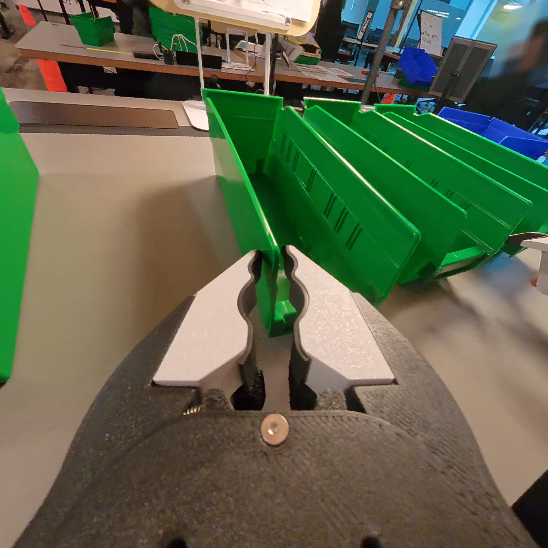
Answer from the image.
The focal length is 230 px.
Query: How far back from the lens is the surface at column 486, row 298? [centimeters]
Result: Around 27.0 centimeters.
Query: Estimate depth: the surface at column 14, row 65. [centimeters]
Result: Around 275.7 centimeters.
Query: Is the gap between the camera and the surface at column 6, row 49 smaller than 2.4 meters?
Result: No.
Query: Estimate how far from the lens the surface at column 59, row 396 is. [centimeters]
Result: Around 14.7 centimeters.
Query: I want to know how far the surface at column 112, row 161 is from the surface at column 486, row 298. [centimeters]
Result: Around 51.7 centimeters.
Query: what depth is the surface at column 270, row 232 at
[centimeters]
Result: Around 13.1 centimeters.
